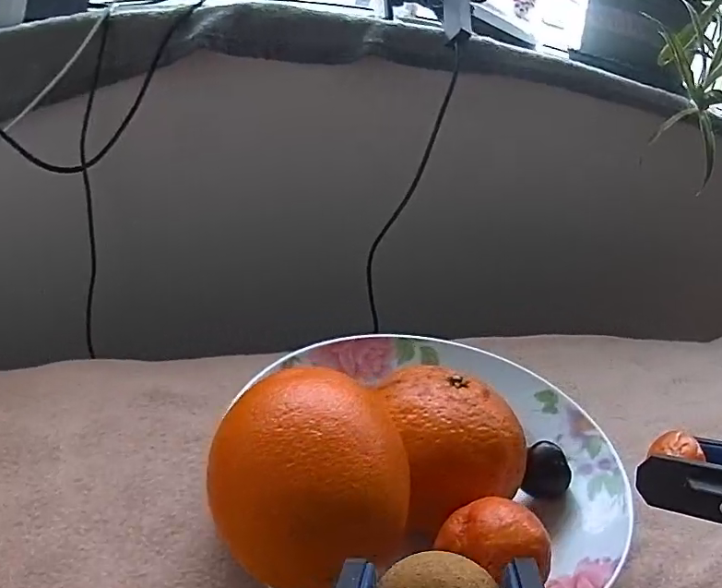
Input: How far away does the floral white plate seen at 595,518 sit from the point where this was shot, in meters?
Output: Roughly 0.210 meters
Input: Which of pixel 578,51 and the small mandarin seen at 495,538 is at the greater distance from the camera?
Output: Pixel 578,51
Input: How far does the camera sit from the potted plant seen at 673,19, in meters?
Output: Roughly 0.441 meters
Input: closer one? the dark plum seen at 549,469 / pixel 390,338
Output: The dark plum seen at 549,469
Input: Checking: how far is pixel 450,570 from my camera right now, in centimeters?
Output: Roughly 9.9 centimeters
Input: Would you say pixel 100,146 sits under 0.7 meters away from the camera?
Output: Yes
